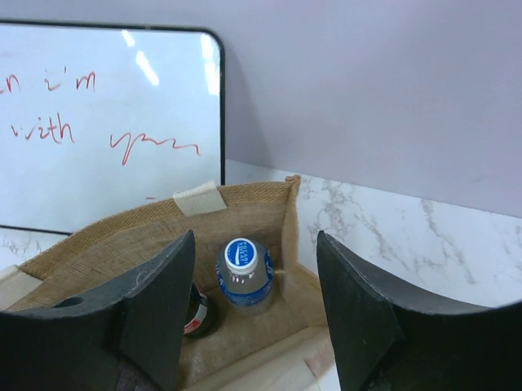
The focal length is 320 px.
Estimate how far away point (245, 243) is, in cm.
29.5
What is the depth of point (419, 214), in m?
0.533
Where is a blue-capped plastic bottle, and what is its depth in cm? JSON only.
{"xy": [245, 265], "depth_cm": 28.4}
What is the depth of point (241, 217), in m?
0.308
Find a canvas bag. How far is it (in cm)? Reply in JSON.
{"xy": [258, 211], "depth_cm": 30.1}
